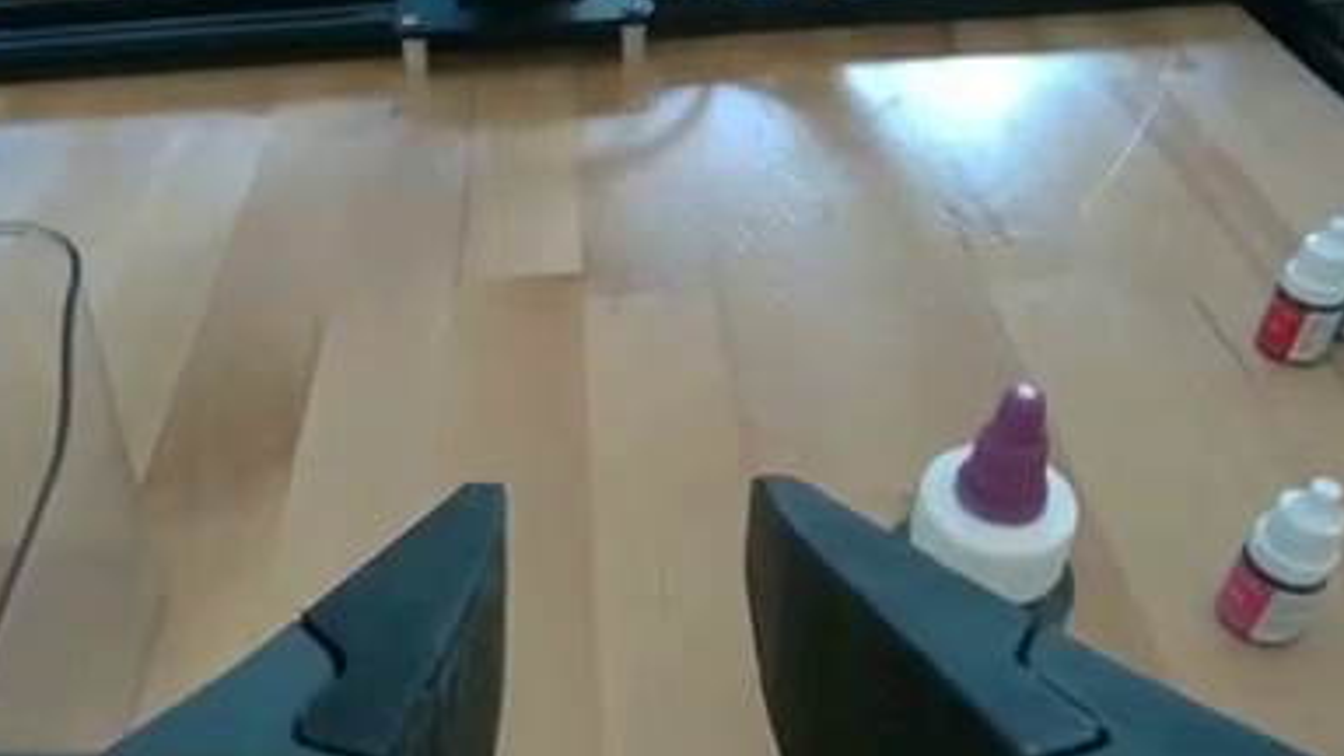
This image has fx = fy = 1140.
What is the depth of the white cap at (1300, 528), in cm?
26.7
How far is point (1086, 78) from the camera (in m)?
0.502
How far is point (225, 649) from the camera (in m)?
0.308
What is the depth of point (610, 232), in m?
0.439
